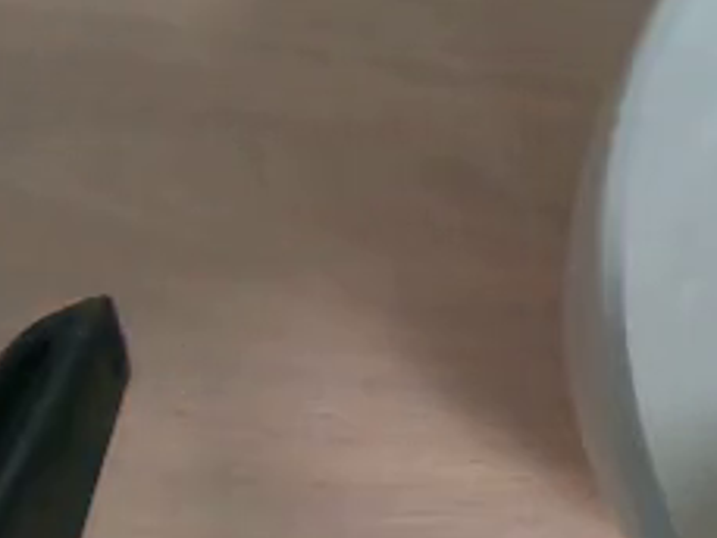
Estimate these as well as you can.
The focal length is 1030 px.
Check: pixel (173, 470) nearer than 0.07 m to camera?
no
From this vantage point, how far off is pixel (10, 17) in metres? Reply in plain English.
In camera coordinates, pixel (10, 17) has a depth of 0.184 m.
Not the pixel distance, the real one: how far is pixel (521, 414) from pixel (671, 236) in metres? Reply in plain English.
The distance from pixel (521, 414) to pixel (671, 236) is 0.043 m.
